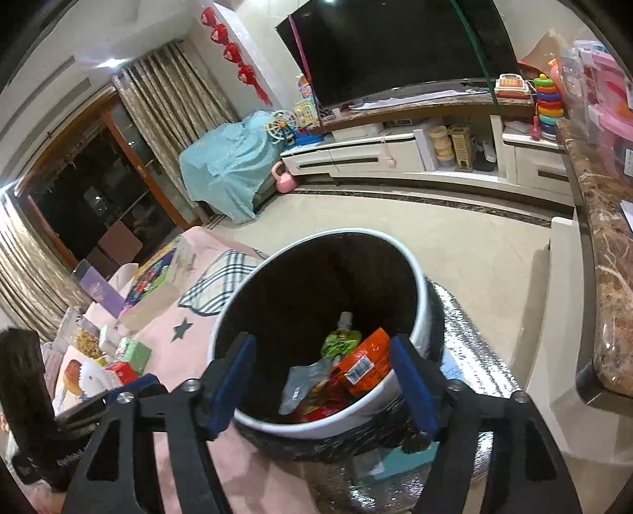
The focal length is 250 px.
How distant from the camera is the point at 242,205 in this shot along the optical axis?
181.9cm

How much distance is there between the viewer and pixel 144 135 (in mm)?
1860

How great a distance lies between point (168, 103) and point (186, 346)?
280.5cm

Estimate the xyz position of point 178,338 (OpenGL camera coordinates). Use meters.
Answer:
(-0.199, -0.114, -0.302)

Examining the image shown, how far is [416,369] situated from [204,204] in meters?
2.778

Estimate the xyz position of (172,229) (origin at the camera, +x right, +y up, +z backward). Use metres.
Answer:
(-2.212, 0.451, -3.326)

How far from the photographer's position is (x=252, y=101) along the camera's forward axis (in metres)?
2.053

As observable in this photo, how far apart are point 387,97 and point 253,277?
1.258 m

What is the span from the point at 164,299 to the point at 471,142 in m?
1.257

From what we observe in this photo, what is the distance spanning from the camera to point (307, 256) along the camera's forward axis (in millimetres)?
282

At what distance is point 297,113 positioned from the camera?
5.214 ft

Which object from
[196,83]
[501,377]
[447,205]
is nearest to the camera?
[501,377]

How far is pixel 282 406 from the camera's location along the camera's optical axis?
0.722 feet

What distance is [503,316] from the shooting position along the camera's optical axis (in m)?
0.534

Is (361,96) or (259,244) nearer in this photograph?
(361,96)

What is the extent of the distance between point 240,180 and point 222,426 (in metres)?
1.897

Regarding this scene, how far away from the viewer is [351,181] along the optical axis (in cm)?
152.8

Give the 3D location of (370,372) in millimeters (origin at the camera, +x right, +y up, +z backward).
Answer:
(52, -110, -215)

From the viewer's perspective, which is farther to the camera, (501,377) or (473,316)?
(473,316)

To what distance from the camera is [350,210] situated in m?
1.333

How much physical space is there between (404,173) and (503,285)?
0.763 meters

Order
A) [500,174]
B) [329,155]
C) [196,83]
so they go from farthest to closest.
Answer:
[196,83] → [329,155] → [500,174]

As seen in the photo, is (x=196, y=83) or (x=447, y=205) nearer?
(x=447, y=205)
